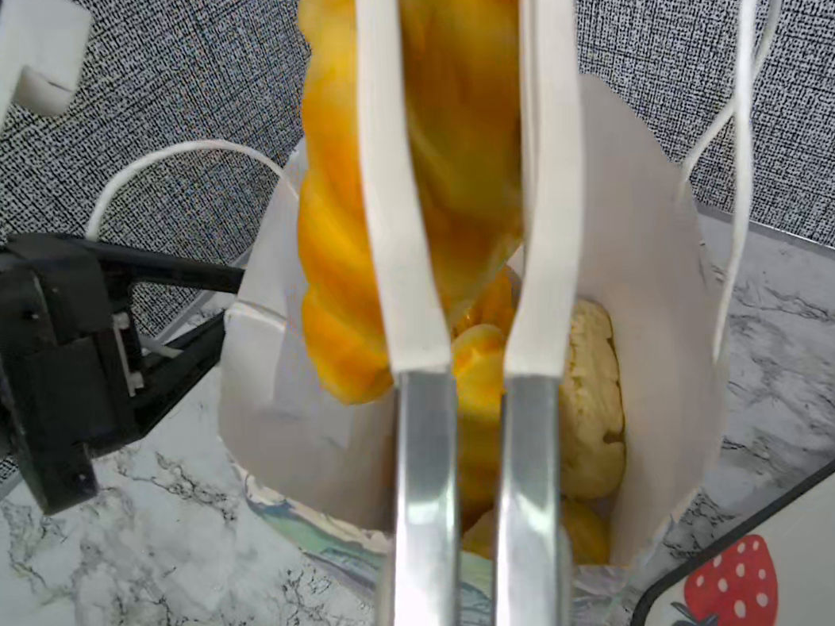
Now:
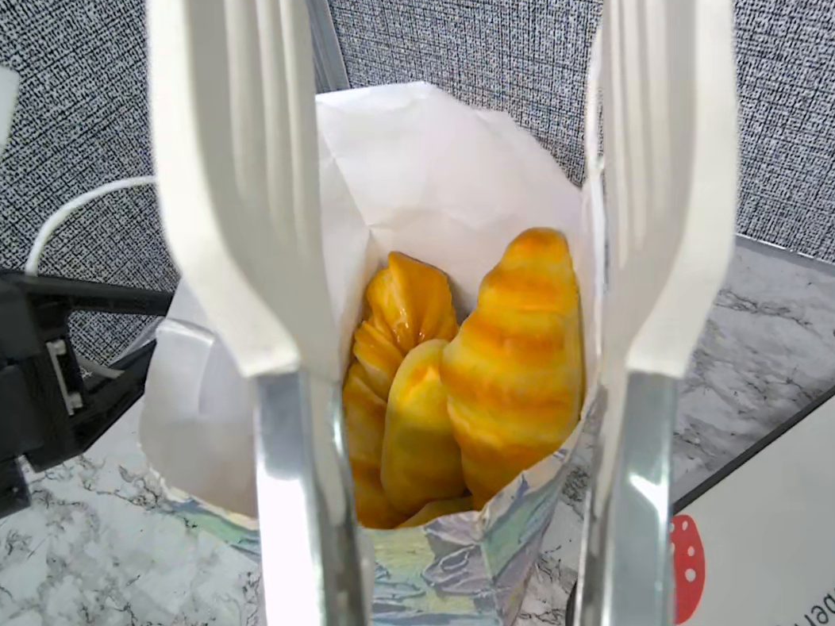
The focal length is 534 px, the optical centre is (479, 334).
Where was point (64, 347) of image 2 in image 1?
[127, 320]
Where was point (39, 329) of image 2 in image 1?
[109, 299]
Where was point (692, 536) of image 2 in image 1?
[763, 558]
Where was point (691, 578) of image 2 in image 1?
[763, 603]
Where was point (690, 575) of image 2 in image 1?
[762, 600]
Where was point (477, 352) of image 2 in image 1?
moved
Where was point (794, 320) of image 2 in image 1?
out of view
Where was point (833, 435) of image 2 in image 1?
out of view
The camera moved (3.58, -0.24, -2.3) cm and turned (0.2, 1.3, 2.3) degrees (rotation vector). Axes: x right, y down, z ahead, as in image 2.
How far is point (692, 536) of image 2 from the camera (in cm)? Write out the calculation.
In image 1: (763, 558)
Lens distortion: small, but non-square pixels can throw off triangulation
Estimated depth ≈ 39.7 cm
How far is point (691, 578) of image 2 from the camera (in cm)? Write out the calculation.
In image 1: (763, 603)
Lens distortion: small, but non-square pixels can throw off triangulation
Estimated depth ≈ 38.1 cm
